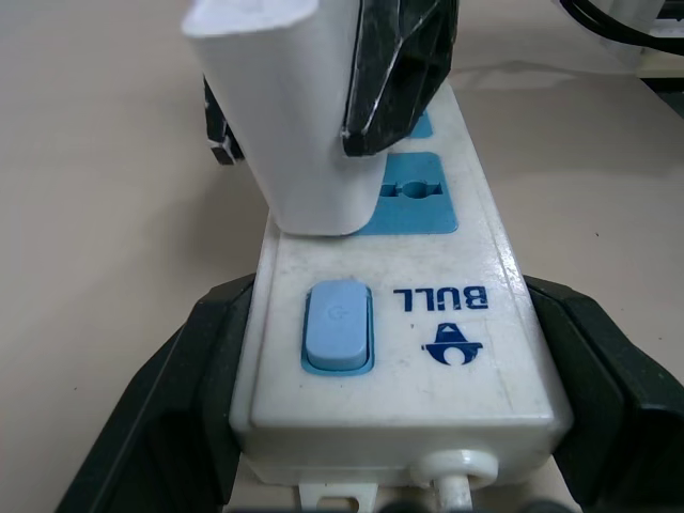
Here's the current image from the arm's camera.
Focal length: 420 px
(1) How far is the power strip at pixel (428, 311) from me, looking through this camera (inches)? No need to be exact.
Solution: Roughly 3 in.
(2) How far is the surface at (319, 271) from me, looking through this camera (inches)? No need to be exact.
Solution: Roughly 4 in.
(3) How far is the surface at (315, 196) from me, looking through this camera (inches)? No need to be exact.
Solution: Roughly 3 in.
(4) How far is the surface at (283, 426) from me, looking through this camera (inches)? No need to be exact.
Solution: Roughly 3 in.
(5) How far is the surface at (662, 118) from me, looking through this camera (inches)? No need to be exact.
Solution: Roughly 8 in.
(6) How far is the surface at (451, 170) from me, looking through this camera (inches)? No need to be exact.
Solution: Roughly 5 in.
